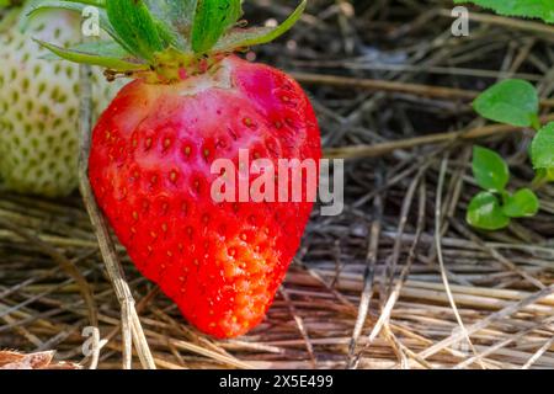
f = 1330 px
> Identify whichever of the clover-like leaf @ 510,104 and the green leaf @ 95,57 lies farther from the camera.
The clover-like leaf
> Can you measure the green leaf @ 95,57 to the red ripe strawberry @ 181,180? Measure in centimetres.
2.3 cm
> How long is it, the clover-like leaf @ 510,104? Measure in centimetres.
1.1 cm
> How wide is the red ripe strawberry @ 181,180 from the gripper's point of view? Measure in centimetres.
3.6 cm
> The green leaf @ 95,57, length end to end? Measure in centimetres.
1.8 cm
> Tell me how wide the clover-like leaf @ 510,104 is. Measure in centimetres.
0.8 cm
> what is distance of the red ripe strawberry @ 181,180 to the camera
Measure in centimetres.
20.7 cm
